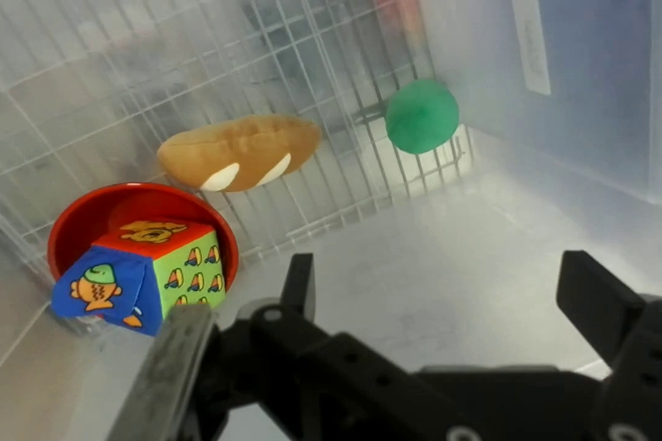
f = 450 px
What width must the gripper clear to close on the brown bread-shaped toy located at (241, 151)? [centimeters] 6.2
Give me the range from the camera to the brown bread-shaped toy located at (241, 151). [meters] 0.390
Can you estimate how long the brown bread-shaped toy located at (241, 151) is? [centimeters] 14.1
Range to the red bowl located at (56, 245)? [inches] 15.5
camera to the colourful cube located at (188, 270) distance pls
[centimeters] 39.6
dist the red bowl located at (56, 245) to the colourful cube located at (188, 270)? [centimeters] 11.6
